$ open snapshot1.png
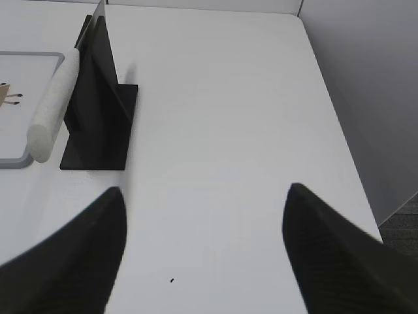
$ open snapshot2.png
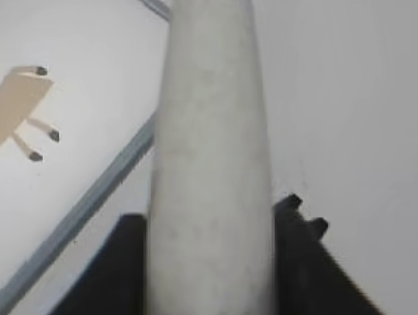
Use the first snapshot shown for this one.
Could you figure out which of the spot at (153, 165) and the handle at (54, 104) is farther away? the spot at (153, 165)
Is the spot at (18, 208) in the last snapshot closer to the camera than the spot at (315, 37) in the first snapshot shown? yes
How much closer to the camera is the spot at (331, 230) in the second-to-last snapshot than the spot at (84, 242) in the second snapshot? 12.5 in
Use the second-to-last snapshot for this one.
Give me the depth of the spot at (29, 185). 15.1 in
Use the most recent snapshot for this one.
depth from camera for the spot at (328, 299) 3.5 in
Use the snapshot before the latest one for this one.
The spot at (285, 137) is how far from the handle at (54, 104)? 12.1 in
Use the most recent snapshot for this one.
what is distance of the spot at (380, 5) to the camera 17.6 in
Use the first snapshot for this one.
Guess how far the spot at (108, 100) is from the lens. 16.1 in
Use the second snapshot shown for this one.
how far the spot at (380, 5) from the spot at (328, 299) 15.2 in
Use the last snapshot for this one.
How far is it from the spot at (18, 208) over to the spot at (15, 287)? 1.7 in
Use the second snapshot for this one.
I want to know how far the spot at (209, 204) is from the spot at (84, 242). 12.4 in
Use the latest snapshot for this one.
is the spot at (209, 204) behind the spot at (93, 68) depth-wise no
